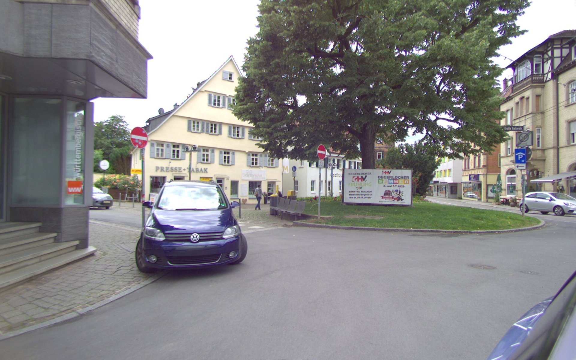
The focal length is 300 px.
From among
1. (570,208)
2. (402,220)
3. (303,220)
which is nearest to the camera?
(402,220)

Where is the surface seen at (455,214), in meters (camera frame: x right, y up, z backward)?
(6.61, -1.41, -11.48)

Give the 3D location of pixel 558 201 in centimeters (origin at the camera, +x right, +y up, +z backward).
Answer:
(1690, -149, -1837)

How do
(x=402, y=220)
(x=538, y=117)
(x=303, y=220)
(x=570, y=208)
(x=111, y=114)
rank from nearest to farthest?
(x=402, y=220)
(x=303, y=220)
(x=570, y=208)
(x=538, y=117)
(x=111, y=114)

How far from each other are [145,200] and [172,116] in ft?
69.3

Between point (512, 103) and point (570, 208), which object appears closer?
point (570, 208)

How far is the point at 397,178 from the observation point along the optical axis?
1537 cm

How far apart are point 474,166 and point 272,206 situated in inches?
1731

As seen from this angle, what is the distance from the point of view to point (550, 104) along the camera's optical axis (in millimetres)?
27001

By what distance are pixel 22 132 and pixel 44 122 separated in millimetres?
474

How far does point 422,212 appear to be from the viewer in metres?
12.2

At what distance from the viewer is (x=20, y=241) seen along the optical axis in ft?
16.4

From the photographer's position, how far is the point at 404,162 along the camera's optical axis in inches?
1218

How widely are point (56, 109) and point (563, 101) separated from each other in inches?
1398

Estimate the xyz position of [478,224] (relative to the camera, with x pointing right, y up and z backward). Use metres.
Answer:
(6.50, -1.54, -9.96)

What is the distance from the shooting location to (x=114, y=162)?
40.5 m

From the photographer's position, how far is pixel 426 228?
31.6 ft

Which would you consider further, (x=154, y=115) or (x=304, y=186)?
(x=304, y=186)

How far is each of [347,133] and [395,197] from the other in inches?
250

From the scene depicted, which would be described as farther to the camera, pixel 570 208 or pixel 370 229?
pixel 570 208

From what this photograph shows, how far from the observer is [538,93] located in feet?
90.6

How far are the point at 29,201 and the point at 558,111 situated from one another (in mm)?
36128

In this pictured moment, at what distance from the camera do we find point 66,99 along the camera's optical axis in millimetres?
5978
